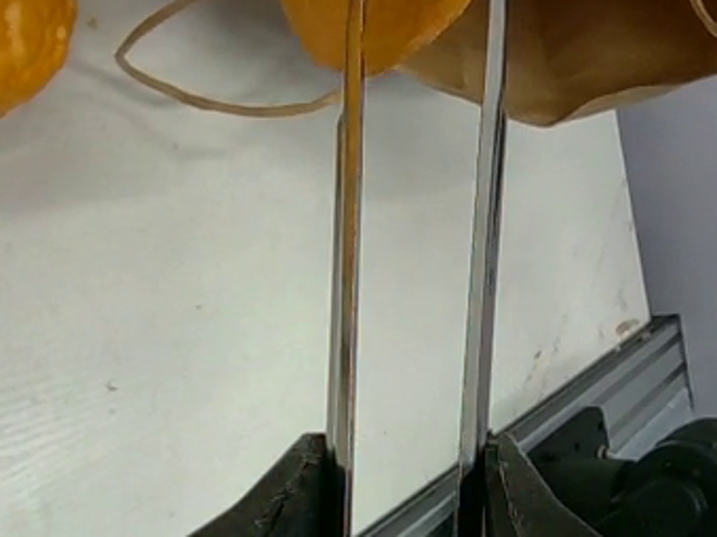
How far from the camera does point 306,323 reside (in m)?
0.400

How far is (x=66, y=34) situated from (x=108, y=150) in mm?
70

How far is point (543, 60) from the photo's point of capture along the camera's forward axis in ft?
1.361

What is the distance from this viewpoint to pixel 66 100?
1.052 feet

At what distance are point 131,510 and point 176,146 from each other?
14.7 cm

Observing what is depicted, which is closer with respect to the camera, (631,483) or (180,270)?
(180,270)

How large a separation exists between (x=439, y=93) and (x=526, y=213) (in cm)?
11.5

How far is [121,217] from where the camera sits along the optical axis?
1.091 ft

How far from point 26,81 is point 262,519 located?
7.77 inches

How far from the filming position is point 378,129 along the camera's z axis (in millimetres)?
454

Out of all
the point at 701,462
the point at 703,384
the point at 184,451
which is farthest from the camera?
the point at 703,384

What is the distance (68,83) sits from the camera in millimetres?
322

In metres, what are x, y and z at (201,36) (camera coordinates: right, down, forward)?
(-0.066, -0.099, 0.370)

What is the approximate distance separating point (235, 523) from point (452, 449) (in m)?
0.390

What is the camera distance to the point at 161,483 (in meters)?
0.332

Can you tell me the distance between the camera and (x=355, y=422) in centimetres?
41.5

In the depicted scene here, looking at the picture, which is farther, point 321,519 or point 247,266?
point 247,266

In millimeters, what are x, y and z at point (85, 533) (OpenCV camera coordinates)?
(-98, 97, 307)

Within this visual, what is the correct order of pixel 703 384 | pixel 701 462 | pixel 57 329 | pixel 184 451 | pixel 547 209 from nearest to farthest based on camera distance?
pixel 57 329 < pixel 184 451 < pixel 701 462 < pixel 547 209 < pixel 703 384

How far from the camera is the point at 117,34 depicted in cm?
34.0

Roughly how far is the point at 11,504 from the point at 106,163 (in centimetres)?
12.9

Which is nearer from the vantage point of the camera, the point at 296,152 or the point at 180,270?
the point at 180,270

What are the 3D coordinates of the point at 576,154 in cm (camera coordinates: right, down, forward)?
(17.2, -8.9, 63.6)
